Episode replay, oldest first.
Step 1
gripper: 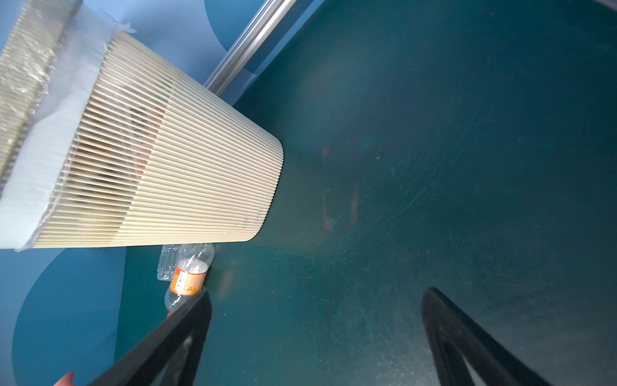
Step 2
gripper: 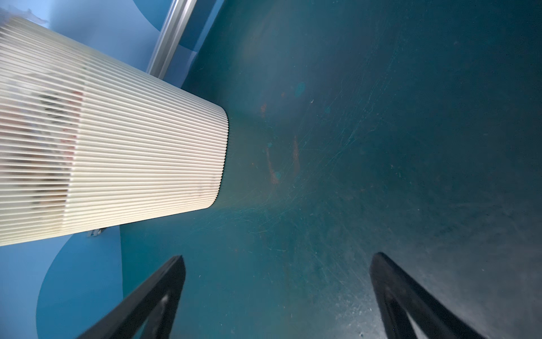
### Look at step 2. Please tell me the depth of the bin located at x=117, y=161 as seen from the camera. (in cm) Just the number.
22.8

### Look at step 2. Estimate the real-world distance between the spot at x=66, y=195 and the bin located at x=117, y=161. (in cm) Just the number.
5.3

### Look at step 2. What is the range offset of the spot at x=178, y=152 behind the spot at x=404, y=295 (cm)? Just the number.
21.4

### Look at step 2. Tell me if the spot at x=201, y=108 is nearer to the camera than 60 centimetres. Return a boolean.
true

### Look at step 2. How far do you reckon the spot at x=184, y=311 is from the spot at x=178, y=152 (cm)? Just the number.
32.1

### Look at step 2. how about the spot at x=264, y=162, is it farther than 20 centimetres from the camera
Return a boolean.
true

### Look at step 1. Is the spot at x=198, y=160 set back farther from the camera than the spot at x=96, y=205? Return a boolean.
true

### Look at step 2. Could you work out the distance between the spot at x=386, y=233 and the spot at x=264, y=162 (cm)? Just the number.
17.2

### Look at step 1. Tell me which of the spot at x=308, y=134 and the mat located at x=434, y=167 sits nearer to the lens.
mat located at x=434, y=167

